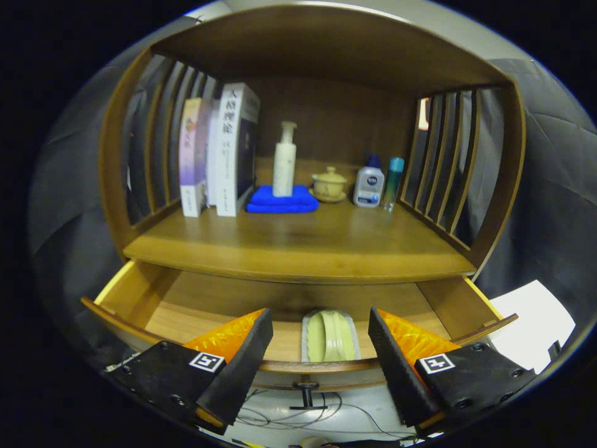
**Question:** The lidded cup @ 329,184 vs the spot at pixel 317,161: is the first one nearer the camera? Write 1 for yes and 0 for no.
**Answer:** 1

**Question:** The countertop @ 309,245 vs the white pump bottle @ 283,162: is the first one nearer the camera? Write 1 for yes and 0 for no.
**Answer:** 1

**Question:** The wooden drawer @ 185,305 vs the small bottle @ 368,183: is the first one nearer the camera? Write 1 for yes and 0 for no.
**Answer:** 1

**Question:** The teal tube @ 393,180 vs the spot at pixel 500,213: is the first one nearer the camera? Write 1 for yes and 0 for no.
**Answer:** 0

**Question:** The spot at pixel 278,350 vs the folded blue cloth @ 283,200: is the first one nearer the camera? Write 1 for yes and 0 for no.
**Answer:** 1

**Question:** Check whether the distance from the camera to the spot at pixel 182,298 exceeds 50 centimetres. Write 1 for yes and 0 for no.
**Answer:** 0

